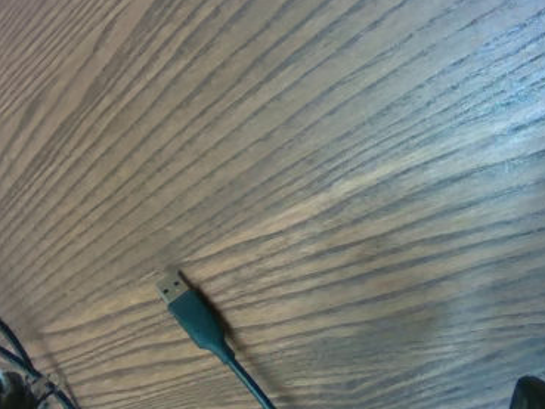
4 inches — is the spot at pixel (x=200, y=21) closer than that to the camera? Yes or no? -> no
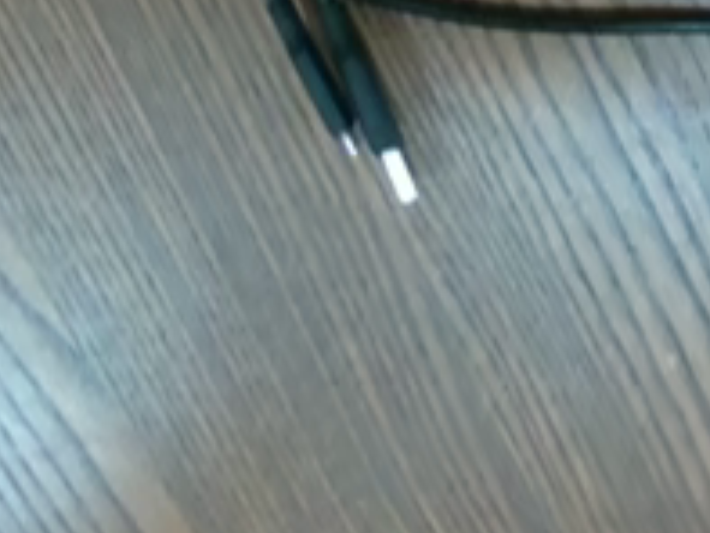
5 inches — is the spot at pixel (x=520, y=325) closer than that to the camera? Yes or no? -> no
